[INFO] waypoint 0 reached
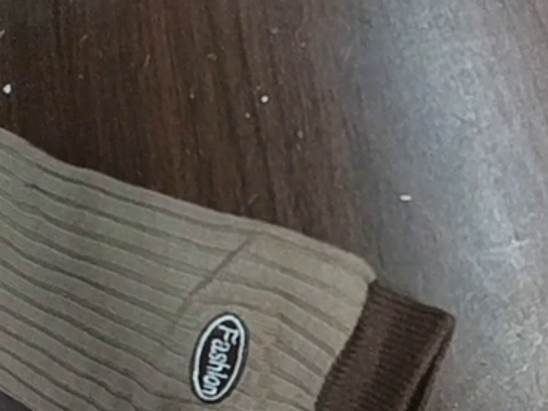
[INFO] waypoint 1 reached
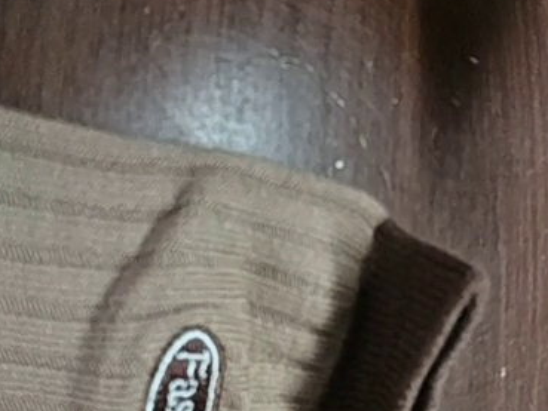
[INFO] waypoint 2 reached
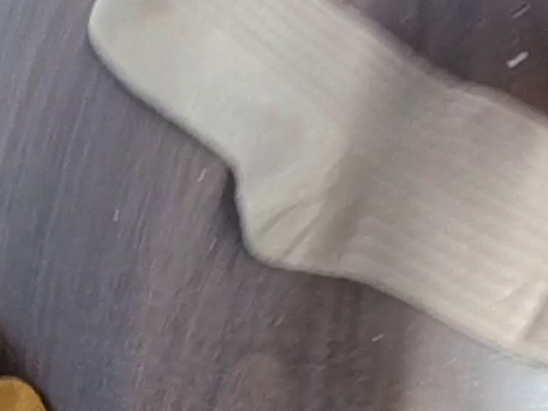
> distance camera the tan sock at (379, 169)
17.5 centimeters
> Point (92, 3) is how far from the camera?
21.8 centimeters
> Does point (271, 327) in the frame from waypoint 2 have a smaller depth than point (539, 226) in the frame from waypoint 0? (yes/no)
no
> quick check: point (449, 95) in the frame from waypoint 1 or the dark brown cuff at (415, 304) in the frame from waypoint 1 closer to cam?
the dark brown cuff at (415, 304) in the frame from waypoint 1
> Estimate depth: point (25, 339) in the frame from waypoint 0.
14.4 centimeters
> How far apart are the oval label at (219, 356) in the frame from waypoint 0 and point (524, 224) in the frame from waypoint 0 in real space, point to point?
9.4 centimeters
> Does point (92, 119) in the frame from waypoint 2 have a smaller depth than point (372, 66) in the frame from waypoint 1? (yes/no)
no
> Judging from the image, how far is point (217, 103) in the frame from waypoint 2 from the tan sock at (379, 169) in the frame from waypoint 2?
6.8 centimeters
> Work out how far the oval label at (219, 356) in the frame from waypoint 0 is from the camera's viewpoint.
13.6 centimeters
